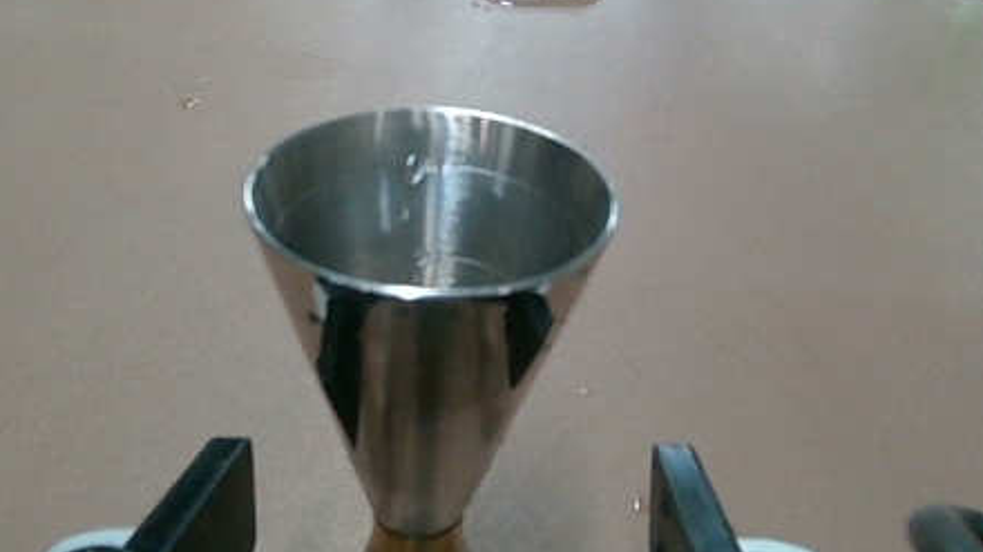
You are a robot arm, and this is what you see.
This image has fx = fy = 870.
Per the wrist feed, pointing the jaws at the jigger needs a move up.
